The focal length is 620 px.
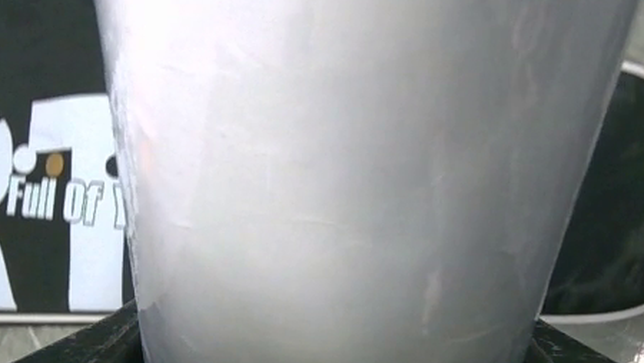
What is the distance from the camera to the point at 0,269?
307 mm

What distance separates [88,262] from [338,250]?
0.834 ft

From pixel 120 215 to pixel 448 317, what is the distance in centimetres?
24.4

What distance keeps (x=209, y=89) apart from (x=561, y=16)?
3.4 centimetres

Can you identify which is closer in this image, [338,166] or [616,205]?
[338,166]

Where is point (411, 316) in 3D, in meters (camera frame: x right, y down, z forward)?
(0.010, 0.015, 0.070)

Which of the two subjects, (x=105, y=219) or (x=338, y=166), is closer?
(x=338, y=166)

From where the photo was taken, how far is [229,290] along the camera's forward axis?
7.1cm

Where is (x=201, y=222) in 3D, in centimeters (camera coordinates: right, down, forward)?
(-1.3, 0.5, 6.9)

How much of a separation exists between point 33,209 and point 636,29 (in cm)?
28.7

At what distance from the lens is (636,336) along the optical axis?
0.784 ft

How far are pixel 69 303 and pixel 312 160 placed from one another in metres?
0.267

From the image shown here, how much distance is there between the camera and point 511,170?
6.4 centimetres

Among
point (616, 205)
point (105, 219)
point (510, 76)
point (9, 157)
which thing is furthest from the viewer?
point (9, 157)

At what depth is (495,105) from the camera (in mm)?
60

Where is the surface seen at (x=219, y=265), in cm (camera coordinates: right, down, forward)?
(-1.1, 0.9, 7.0)

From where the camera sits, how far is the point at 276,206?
0.064m

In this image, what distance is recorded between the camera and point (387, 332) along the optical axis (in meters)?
0.070

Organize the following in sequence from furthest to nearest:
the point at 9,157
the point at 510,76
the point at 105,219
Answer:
1. the point at 9,157
2. the point at 105,219
3. the point at 510,76

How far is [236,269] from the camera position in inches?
2.73

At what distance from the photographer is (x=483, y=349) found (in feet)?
0.253

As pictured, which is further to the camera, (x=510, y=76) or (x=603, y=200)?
(x=603, y=200)

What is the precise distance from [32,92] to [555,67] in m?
0.306
